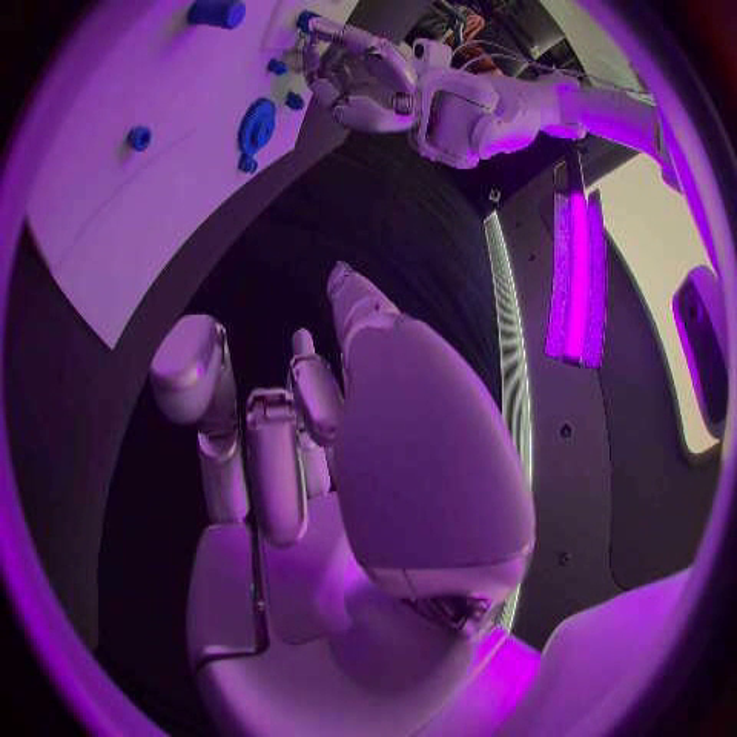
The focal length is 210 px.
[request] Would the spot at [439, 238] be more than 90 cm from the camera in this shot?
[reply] Yep
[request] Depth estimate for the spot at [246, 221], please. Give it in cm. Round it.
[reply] 32
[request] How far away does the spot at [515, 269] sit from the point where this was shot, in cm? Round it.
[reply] 178
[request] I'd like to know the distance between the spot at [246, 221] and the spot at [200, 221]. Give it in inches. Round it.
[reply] 6
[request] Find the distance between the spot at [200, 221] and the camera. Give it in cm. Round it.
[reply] 19
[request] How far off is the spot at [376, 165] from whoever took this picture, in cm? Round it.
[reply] 127
